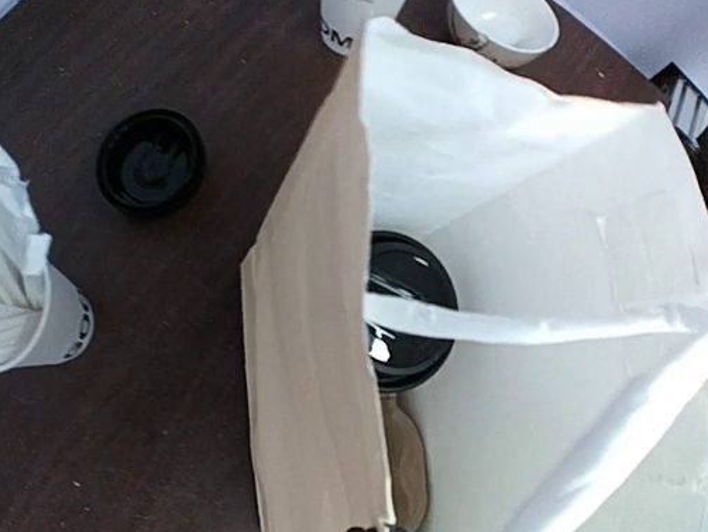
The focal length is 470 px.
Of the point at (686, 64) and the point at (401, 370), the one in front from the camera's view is the point at (401, 370).
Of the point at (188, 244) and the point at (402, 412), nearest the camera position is the point at (402, 412).
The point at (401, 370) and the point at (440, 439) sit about 2.8 inches from each other.
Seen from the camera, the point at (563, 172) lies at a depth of 8.6 inches.
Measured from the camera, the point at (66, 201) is 14.1 inches away.
